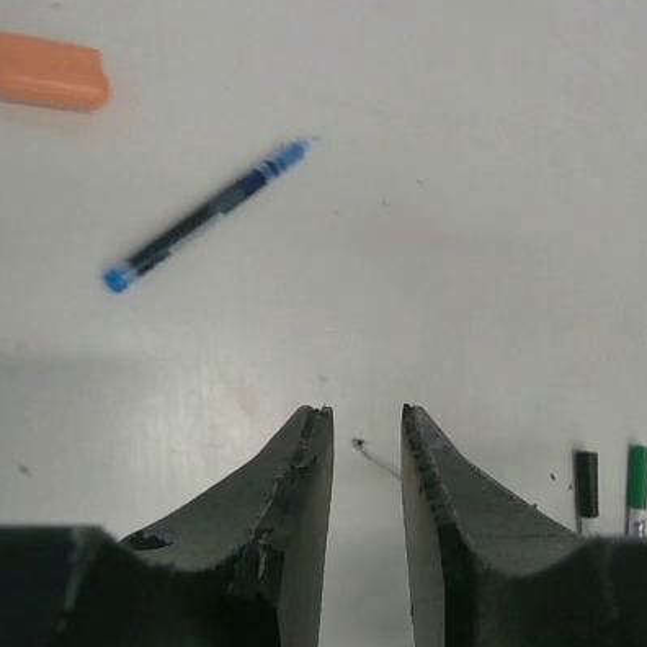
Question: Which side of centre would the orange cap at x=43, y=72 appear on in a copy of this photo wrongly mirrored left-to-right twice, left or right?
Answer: Left

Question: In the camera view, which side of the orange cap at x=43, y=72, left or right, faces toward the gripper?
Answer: Right

